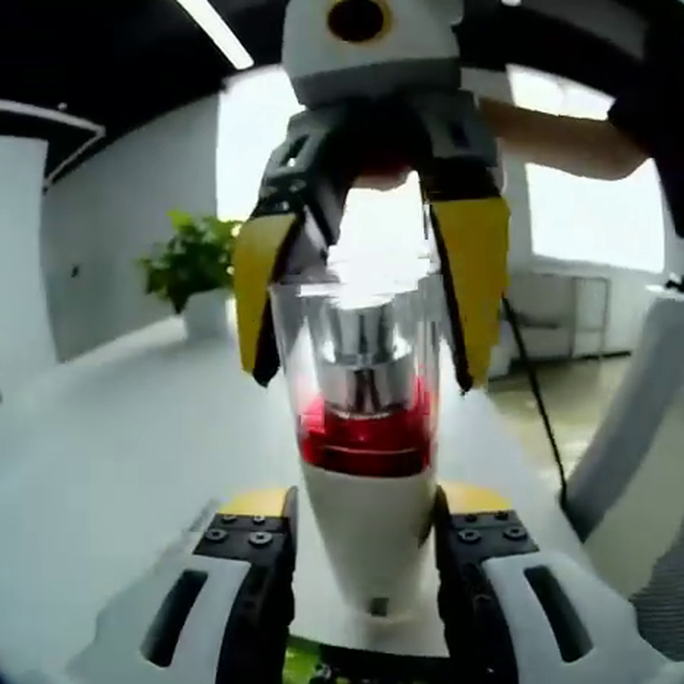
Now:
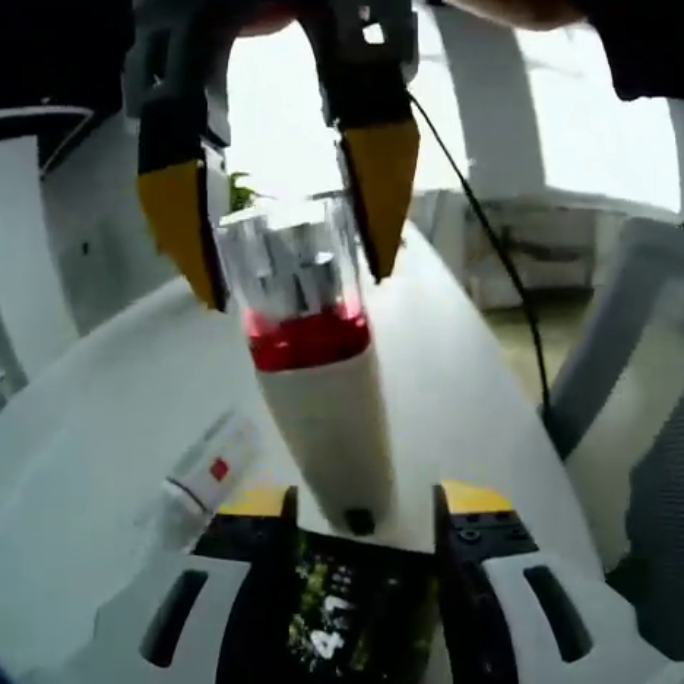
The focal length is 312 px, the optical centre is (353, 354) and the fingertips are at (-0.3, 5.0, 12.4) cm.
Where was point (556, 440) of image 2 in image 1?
[575, 524]
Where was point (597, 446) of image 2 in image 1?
[615, 529]
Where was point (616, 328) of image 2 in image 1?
[642, 406]
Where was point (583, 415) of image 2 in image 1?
[605, 498]
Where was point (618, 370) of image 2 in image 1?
[641, 451]
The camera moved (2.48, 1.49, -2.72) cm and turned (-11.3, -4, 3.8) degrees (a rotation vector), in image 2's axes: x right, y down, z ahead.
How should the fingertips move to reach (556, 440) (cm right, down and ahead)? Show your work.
Same point in image 1: (575, 524)
Lens distortion: too large to triangulate
Depth ~ 18.8 cm
Right of the camera ~ 14.9 cm
Down from the camera ~ 6.3 cm
From the fingertips = (right, down, depth) - fingertips = (14.9, 6.3, 18.8) - (-0.3, 5.0, 12.4) = (15.2, 1.3, 6.4) cm
Would the fingertips close on that exact spot? no
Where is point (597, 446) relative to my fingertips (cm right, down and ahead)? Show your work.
Same point in image 1: (615, 529)
Lens distortion: too large to triangulate
Depth ~ 15.6 cm
Right of the camera ~ 16.5 cm
Down from the camera ~ 6.2 cm
From the fingertips = (right, down, depth) - fingertips = (16.5, 6.2, 15.6) - (-0.3, 5.0, 12.4) = (16.8, 1.2, 3.2) cm
Would the fingertips close on that exact spot? no
